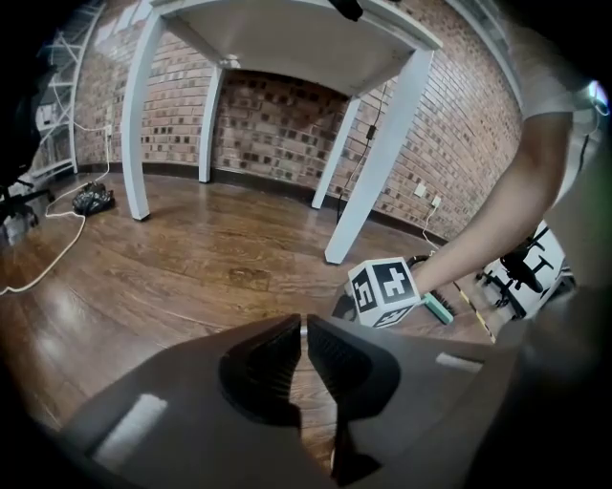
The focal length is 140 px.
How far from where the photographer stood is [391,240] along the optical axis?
0.872 m

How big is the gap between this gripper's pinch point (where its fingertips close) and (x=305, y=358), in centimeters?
19.5

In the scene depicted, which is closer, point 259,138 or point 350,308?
point 350,308

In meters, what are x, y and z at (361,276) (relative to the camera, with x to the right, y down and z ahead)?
(0.077, 0.044, 0.186)

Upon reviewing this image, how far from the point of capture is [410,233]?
115.7 cm

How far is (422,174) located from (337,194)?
706 millimetres

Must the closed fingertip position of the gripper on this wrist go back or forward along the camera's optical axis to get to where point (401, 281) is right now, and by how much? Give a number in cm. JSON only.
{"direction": "forward", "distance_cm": 4.8}

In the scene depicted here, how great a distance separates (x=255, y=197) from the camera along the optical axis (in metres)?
0.771

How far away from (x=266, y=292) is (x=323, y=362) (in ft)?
0.853

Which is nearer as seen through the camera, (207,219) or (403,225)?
(207,219)

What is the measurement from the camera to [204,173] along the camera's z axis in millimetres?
703

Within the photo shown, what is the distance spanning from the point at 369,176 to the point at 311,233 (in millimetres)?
341

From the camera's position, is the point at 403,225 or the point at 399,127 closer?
the point at 399,127

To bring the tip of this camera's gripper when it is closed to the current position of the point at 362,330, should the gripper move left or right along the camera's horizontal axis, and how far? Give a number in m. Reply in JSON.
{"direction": "right", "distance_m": 0.027}

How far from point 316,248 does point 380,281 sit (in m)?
0.378

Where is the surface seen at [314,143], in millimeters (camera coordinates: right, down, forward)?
(53, -584, 736)

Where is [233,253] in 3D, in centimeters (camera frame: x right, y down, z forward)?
(-20.3, 2.7, 38.5)

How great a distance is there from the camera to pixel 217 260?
1.134 ft

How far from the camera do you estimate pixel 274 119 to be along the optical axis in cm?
64.1

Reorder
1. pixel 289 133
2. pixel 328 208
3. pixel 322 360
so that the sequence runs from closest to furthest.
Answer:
pixel 322 360, pixel 289 133, pixel 328 208

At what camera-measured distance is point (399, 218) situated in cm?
106.3

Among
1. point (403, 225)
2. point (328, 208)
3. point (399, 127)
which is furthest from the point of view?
point (403, 225)

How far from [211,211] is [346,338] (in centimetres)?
63.3

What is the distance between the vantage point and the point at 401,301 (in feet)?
0.468

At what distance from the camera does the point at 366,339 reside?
0.064 meters

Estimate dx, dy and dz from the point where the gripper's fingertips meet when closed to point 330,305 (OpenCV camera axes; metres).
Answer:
(0.056, 0.101, 0.232)

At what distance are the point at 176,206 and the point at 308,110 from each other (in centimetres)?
81.8
